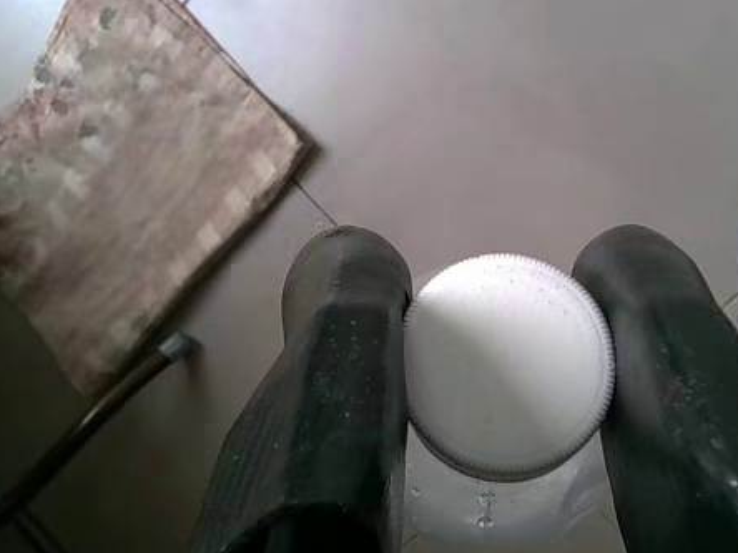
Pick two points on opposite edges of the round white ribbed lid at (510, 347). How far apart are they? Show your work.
True span ≈ 2.9 cm
Edge pixels: (510, 254), (510, 480)
Span in pixels = 480 − 254 = 226 px
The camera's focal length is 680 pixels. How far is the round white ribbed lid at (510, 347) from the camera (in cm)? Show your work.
Distance from the camera = focal length × true span / span in pixels = 680 × 2.9 / 226 = 8.7 cm
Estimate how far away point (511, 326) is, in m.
0.082
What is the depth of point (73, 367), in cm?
80.5
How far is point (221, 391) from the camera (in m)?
0.769
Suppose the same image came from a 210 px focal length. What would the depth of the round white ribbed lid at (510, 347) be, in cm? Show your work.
Distance from the camera = focal length × true span / span in pixels = 210 × 2.9 / 226 = 2.7 cm
